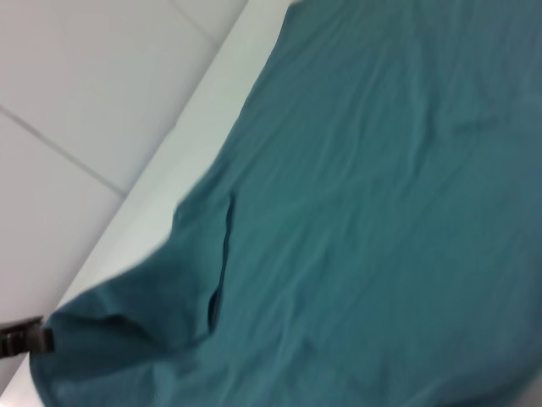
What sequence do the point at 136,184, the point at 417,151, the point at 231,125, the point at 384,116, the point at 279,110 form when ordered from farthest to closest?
the point at 136,184, the point at 231,125, the point at 279,110, the point at 384,116, the point at 417,151

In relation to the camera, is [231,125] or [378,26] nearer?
[378,26]

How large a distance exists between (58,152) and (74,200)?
9.0 centimetres

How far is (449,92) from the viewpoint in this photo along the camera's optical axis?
40.0 cm

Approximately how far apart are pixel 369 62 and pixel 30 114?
2.100 ft

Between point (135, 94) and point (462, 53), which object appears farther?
point (135, 94)

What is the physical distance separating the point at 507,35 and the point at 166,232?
0.472 m

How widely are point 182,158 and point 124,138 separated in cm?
21.6

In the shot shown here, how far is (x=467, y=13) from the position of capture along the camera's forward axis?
1.437 ft

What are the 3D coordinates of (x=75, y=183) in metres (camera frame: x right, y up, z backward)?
(-0.364, 0.040, -0.939)

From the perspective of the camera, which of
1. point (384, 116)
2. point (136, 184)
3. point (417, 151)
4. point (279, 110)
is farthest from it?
point (136, 184)

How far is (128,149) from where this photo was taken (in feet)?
3.277

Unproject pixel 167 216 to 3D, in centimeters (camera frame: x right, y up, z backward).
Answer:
(-15.4, -1.6, -72.6)

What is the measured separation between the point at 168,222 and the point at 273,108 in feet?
0.708

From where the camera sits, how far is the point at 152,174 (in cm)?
92.6

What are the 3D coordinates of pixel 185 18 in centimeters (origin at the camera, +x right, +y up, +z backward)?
(-18.9, 39.3, -108.5)

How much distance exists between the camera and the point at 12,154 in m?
0.879

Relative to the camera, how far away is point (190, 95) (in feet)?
3.557

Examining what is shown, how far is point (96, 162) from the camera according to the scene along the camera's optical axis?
96.2 cm

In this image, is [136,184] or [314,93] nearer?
[314,93]

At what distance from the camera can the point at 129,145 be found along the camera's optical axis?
1.001 metres

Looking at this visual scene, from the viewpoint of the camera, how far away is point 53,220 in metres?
0.915

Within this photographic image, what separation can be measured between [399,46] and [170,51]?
2.216 ft
